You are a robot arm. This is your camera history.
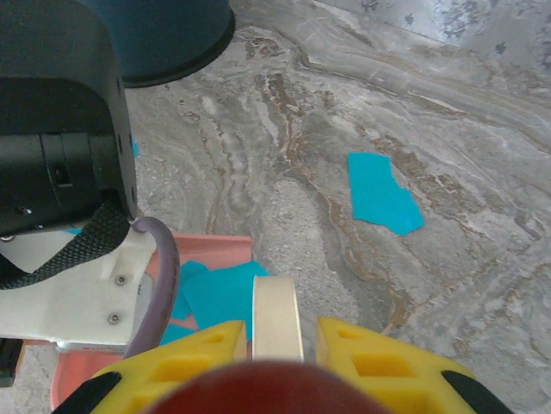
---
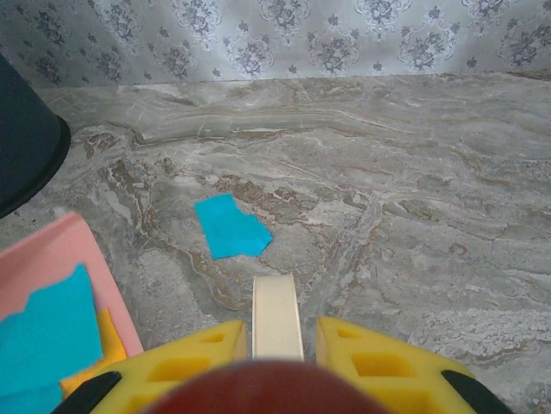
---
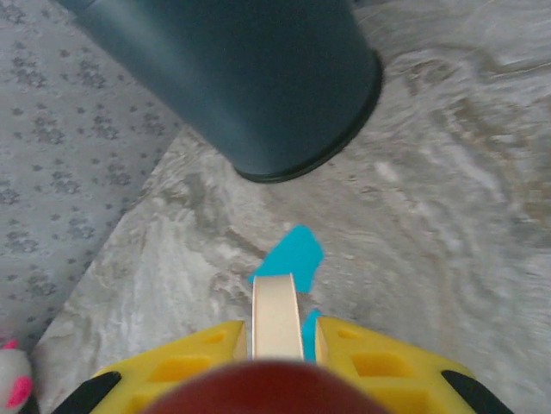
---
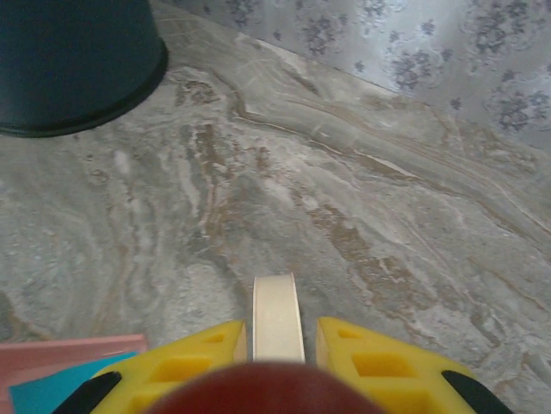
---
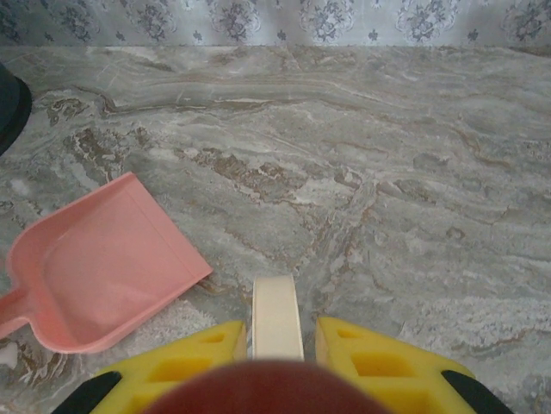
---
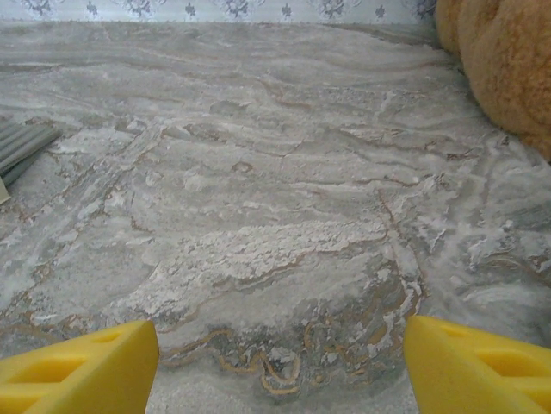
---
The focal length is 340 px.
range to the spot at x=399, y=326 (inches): 6.7
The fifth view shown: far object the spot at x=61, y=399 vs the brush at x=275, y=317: spot at x=61, y=399
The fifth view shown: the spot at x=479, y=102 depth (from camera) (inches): 14.2
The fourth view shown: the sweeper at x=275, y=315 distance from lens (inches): 6.3
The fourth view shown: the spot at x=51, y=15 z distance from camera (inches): 10.7
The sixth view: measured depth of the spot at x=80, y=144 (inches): 10.1
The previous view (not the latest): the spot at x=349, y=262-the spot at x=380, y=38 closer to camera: spot at x=349, y=262
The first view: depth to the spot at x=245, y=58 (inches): 16.9
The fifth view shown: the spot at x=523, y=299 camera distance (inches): 9.8
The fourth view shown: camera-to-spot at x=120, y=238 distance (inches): 11.1
